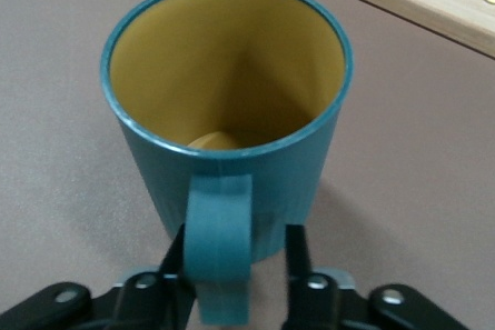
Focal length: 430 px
- How far does the handle lie from the point of view of this shot in centimeters?
- 11.4 cm.
- What width must the gripper clear to close on the handle in centimeters?
- 1.8 cm.
